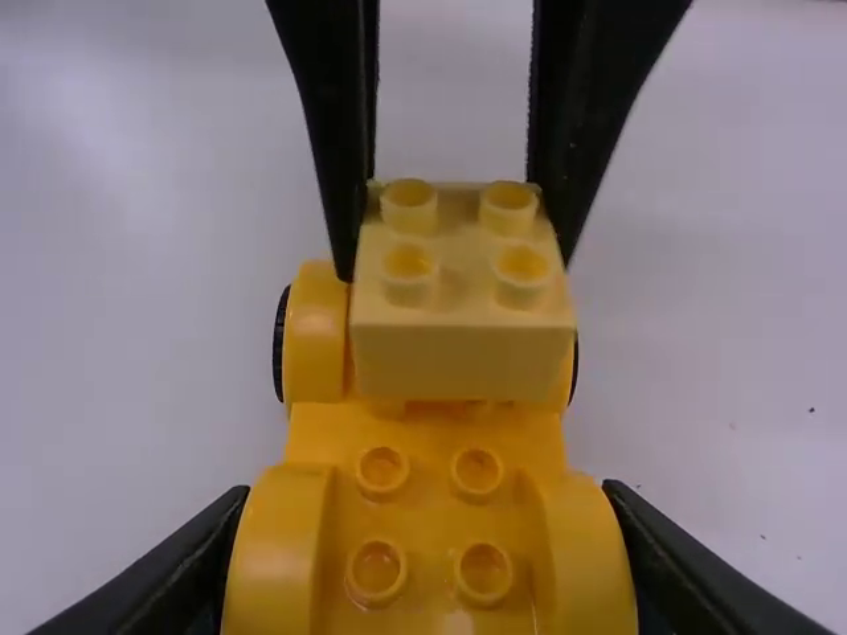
Robot, how far up or down in your own frame do you need to shift to line up with the pale yellow block @ 463,338?
[a] 3.8 centimetres down
[b] 3.8 centimetres up
=> b
Give me the side offset to the pale yellow block @ 463,338, measured from the fingertips.
=> 0.5 centimetres right
